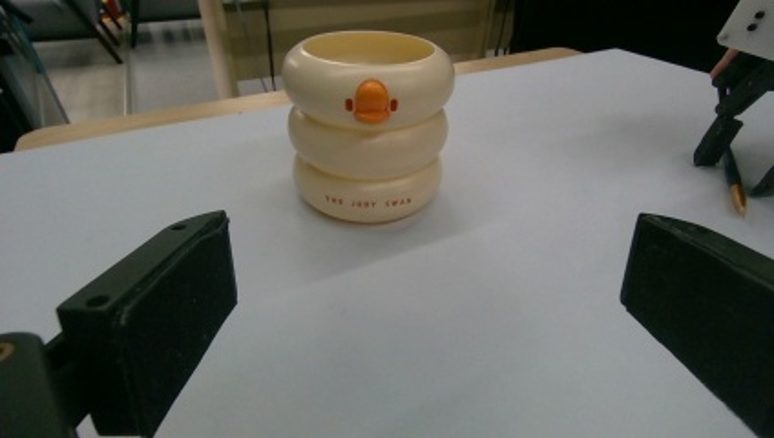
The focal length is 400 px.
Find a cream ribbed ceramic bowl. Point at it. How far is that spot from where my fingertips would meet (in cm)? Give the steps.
Where the fingertips would meet: pixel (422, 226), depth: about 11.2 cm
Cream ribbed ceramic bowl: pixel (366, 77), depth: about 20.1 cm
Forward = object depth - fingertip depth = 20.1 - 11.2 = 8.9 cm
Right of the fingertips: about -2.1 cm
Down from the fingertips: about -7.4 cm
Distance = sqrt(forward^2 + right^2 + down^2) = sqrt(8.9^2 + (-2.1)^2 + (-7.4)^2) = 11.8 cm
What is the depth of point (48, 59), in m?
2.758
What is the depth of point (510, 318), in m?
0.202
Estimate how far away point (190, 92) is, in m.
2.322
